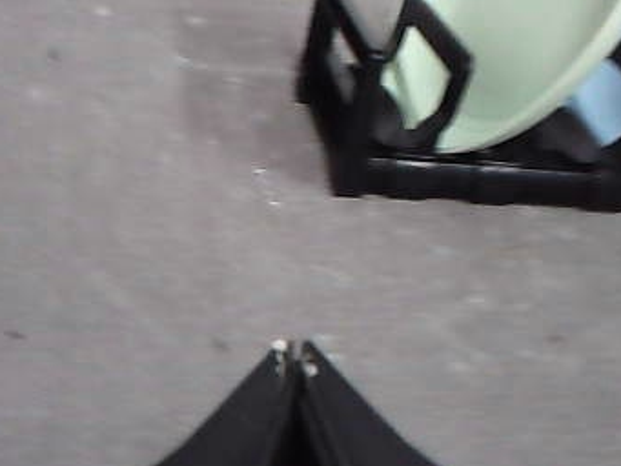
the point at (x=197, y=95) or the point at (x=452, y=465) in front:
point at (x=452, y=465)
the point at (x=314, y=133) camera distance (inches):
18.3
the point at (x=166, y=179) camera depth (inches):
15.5
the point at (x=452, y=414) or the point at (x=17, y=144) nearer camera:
point at (x=452, y=414)
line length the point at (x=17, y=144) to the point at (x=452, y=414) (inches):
9.3
